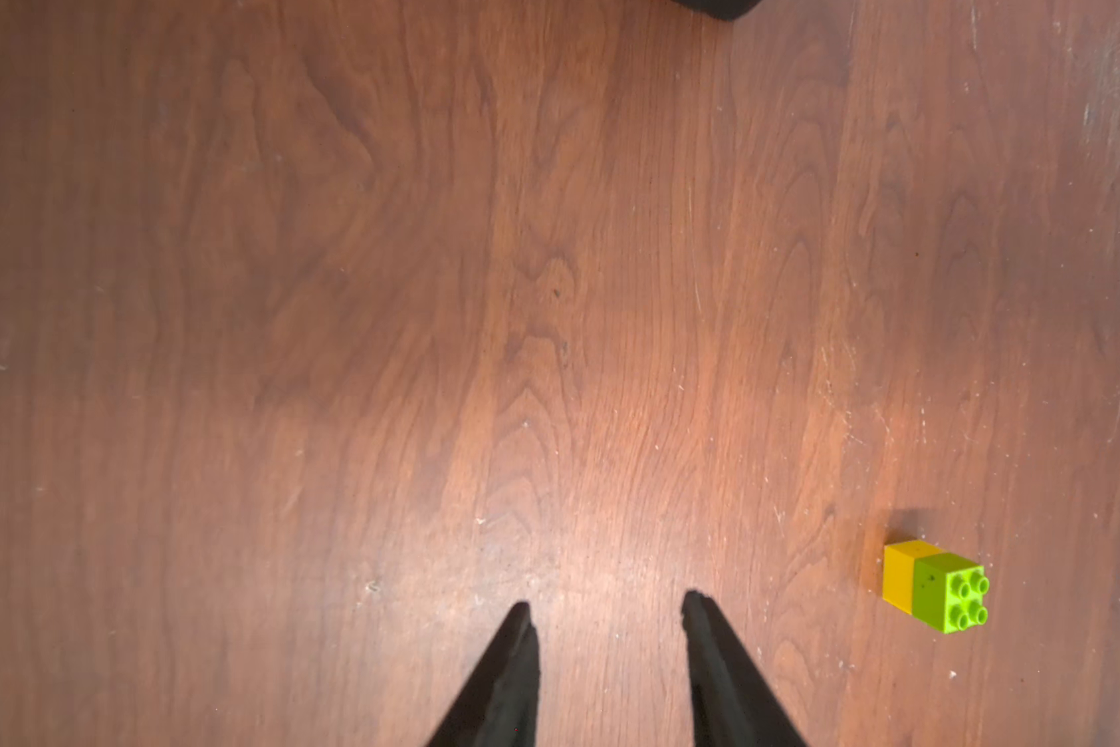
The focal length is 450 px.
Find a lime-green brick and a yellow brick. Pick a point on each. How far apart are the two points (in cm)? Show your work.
Lime-green brick: at (952, 585), depth ~ 24.5 cm
Yellow brick: at (899, 554), depth ~ 26.6 cm
Offset in the image plane ~ 1.8 cm
Depth offset = 26.6 - 24.5 = 2.1 cm
Total distance = sqrt(offset in the image plane**2 + depth offset**2) = sqrt(1.8**2 + 2.1**2) = 2.8 cm
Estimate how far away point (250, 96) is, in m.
0.15
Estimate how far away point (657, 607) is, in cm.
21.9
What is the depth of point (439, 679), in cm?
18.4
